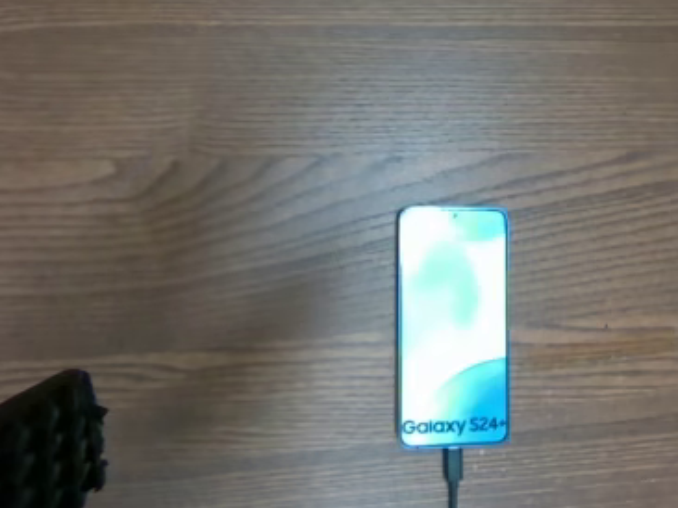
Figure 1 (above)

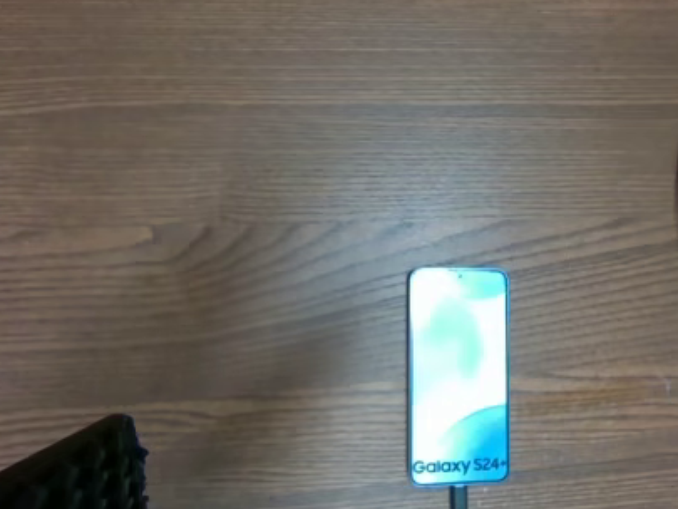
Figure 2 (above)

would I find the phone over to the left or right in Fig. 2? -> right
